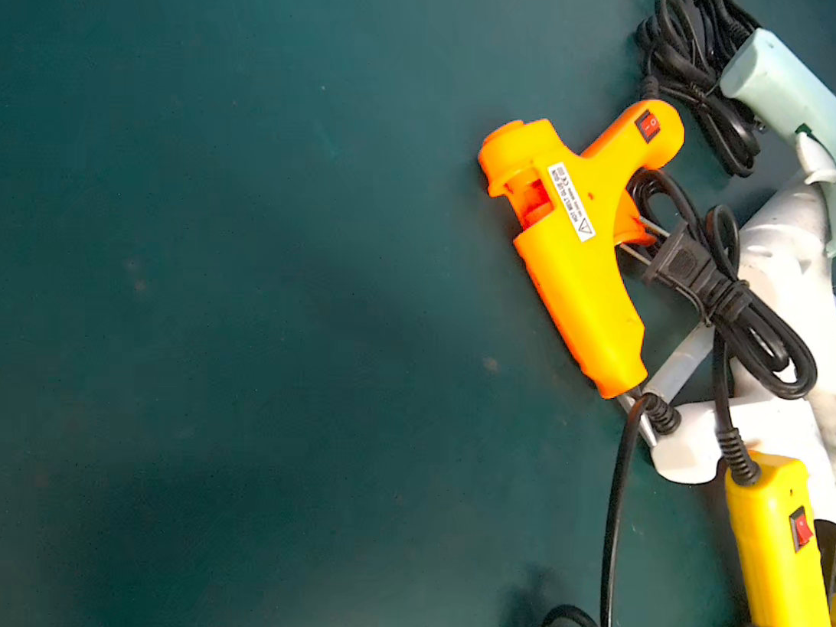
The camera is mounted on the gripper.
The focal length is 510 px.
(1) The orange hot melt glue gun located at (565, 192) — how much sideways and how much up or down to line up? [centimetres]
Solution: 2.5 centimetres right / 4.9 centimetres up
(2) Along the approach vector, what's the offset from the TCP to the orange hot melt glue gun located at (565, 192)? [centimetres]
Solution: 11.6 centimetres
